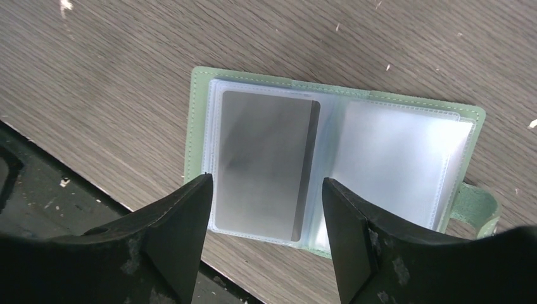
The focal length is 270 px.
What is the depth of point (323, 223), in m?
0.167
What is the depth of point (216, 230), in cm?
18.3
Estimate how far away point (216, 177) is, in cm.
16.8
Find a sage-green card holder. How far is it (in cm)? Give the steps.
Location: (284, 132)
Edge pixels: (186, 149), (490, 194)
Size in pixels = sqrt((490 - 186)**2 + (194 - 149)**2) = 307 px
Real size ~ 18.0 cm
Distance = focal length * real size / size in pixels = 270 * 18.0 / 307 = 15.8 cm
